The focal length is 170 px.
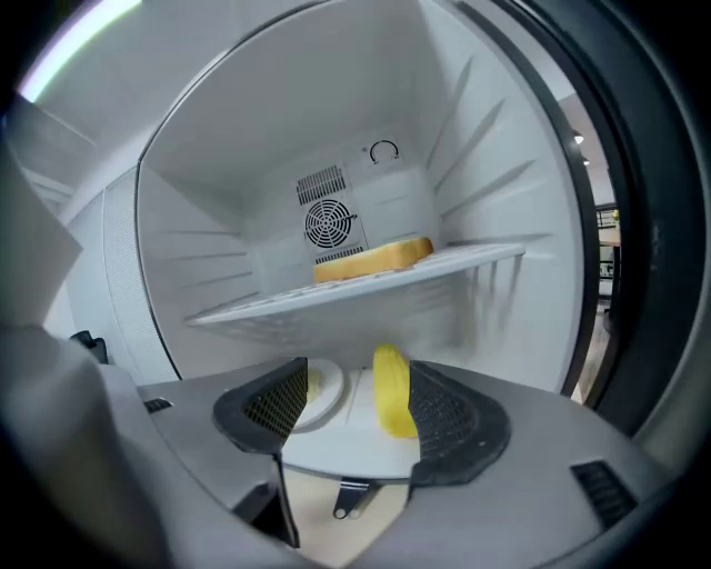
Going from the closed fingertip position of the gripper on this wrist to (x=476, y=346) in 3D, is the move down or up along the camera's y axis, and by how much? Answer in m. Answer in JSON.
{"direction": "down", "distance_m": 0.034}

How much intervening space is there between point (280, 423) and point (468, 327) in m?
0.236

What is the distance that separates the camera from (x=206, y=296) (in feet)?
0.643

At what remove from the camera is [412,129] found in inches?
7.31

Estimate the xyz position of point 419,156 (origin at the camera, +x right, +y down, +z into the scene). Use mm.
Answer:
(93, -182, 206)

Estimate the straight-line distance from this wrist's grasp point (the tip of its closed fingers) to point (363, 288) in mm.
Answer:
49

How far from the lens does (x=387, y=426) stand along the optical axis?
4.95 inches

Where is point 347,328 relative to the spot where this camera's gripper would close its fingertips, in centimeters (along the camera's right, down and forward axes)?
(-0.9, 3.4, 18.3)

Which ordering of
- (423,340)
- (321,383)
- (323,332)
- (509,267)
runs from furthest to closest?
(323,332)
(423,340)
(321,383)
(509,267)

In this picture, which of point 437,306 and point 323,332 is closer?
point 437,306

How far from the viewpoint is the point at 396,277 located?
109mm

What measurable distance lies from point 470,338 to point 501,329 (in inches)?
3.38

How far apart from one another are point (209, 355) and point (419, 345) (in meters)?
0.321

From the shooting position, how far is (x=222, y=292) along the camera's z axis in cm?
22.5

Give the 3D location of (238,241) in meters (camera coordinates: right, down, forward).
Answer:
(-0.221, -0.071, 0.273)

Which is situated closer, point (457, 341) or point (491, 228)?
point (491, 228)

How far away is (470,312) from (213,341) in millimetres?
352

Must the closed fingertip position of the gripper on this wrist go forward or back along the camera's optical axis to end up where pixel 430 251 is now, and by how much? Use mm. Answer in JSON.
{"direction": "forward", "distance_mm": 68}

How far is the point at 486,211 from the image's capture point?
0.374 feet

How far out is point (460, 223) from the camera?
0.544 feet

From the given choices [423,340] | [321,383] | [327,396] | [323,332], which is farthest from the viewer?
[323,332]

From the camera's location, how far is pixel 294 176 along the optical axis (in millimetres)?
263

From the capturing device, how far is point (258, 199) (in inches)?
11.07

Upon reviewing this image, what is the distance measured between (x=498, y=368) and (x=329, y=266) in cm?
21.1

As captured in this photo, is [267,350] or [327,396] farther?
[267,350]

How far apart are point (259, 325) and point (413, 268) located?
0.292 meters

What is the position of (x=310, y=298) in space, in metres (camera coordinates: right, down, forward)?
(-0.034, 0.014, 0.120)
